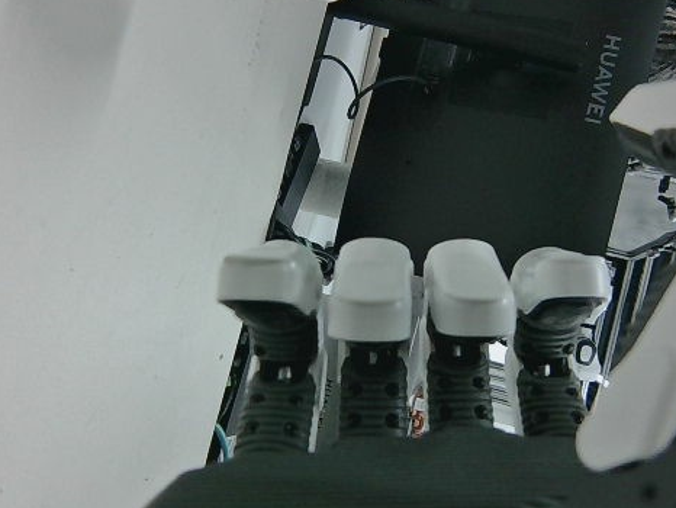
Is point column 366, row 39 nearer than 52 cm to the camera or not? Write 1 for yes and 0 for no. 0
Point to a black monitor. column 504, row 129
